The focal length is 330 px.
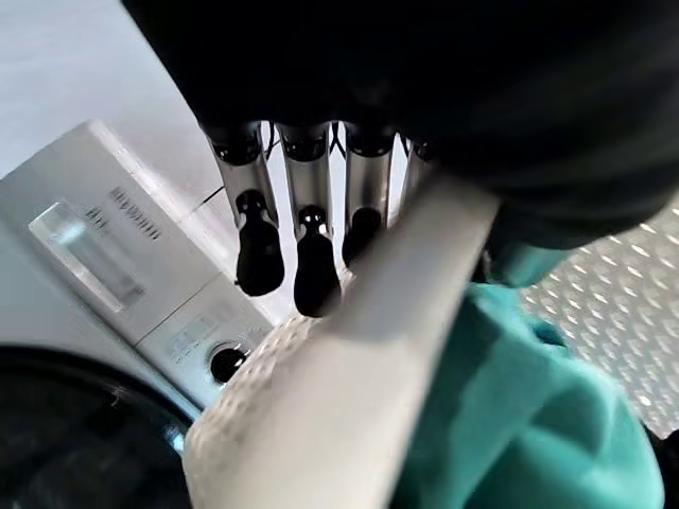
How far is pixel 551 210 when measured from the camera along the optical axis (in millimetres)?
74

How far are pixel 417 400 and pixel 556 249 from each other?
53mm

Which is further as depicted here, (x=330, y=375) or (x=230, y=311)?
(x=230, y=311)

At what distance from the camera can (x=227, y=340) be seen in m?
0.371

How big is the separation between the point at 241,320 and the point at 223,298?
0.032m

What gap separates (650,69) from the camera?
0.044 metres

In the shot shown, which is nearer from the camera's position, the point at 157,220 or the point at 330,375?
the point at 330,375

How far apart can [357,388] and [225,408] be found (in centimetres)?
4.6

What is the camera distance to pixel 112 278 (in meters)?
0.340

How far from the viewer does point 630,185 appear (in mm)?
61

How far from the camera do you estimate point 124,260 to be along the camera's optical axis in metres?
0.341

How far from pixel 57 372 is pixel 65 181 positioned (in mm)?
191

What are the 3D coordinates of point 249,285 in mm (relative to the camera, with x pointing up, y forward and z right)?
(-4, 123, -36)

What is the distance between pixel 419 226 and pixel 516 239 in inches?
1.01

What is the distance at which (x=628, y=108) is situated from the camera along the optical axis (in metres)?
0.049

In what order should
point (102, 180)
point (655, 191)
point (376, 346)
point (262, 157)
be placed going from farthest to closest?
point (102, 180) → point (262, 157) → point (376, 346) → point (655, 191)

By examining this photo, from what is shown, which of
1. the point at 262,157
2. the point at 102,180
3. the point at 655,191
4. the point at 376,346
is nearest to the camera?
the point at 655,191

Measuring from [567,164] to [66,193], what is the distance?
41.7cm

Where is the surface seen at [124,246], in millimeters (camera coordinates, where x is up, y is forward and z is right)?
(28, 340, -226)

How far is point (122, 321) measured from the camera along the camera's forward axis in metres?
0.346

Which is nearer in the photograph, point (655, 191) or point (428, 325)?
point (655, 191)

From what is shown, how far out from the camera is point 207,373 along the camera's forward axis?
14.44 inches

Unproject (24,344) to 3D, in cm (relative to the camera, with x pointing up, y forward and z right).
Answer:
(-6.9, 32.5, -31.6)
